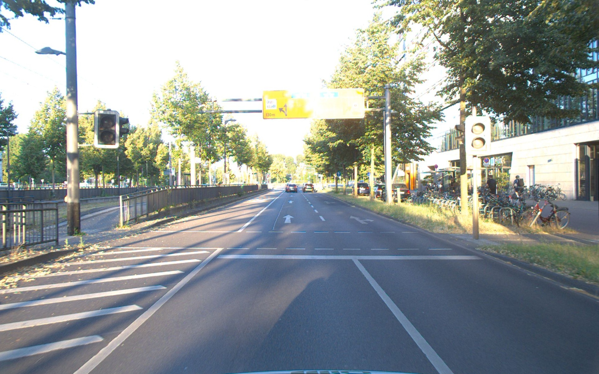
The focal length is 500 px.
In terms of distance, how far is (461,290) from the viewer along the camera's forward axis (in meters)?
7.32

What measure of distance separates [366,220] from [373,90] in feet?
60.5

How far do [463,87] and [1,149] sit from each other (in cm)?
4535

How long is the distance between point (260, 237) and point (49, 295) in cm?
735

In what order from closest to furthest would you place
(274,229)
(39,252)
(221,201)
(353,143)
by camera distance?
(39,252)
(274,229)
(221,201)
(353,143)

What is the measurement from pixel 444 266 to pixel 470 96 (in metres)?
9.86

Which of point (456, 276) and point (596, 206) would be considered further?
point (596, 206)

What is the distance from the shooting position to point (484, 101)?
17511mm

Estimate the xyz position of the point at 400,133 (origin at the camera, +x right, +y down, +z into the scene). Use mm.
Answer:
(6997, -3486, 36812)

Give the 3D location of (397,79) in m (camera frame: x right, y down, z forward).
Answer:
(6.56, -7.05, 35.53)

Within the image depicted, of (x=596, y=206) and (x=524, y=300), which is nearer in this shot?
(x=524, y=300)

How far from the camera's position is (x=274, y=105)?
1241 inches

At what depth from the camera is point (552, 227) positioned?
643 inches

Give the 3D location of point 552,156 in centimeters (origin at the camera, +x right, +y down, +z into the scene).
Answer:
(1800, -191, 3652)

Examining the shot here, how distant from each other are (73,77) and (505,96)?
13445 mm

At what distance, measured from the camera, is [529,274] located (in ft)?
28.5

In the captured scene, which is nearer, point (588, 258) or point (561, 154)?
point (588, 258)

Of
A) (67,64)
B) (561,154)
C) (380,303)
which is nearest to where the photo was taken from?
(380,303)

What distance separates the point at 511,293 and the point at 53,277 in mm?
6952

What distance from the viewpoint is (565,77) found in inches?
628

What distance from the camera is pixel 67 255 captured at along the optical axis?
1030cm

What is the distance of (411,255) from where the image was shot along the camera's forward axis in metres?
10.7

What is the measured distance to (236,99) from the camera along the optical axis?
1246 inches
